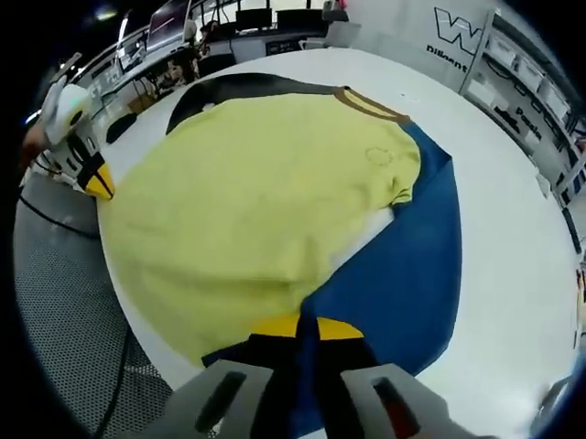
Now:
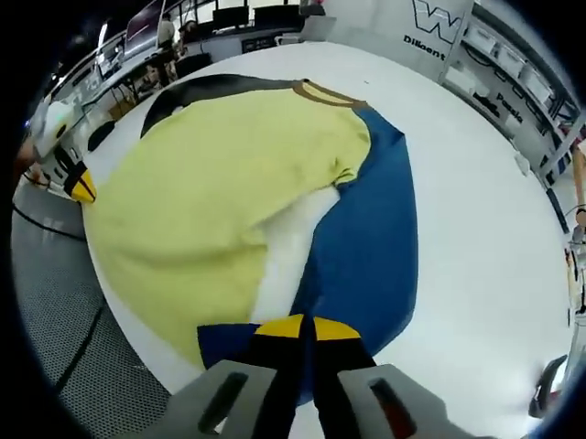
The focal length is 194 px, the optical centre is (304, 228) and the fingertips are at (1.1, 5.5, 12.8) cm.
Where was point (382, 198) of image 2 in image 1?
[435, 224]
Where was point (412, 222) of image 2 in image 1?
[457, 248]
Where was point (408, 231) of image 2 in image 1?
[453, 257]
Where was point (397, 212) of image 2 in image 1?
[445, 237]
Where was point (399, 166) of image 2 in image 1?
[448, 191]
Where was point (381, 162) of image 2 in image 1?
[432, 184]
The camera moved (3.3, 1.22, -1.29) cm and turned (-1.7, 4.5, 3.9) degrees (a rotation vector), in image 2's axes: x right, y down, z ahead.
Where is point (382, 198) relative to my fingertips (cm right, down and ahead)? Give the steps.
Same point in image 1: (435, 224)
Lens distortion: too large to triangulate
Depth by eye ≈ 16.6 cm
Right of the camera ≈ 7.1 cm
Down from the camera ≈ -2.7 cm
From the fingertips = (right, down, depth) − fingertips = (7.1, -2.7, 16.6) − (1.1, 5.5, 12.8) = (6.0, -8.2, 3.8) cm
Between the fingers? no
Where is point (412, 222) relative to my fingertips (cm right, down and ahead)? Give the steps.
Same point in image 1: (457, 248)
Lens distortion: too large to triangulate
Depth by eye ≈ 16.1 cm
Right of the camera ≈ 10.1 cm
Down from the camera ≈ -0.6 cm
From the fingertips = (right, down, depth) − fingertips = (10.1, -0.6, 16.1) − (1.1, 5.5, 12.8) = (9.0, -6.1, 3.3) cm
Between the fingers? no
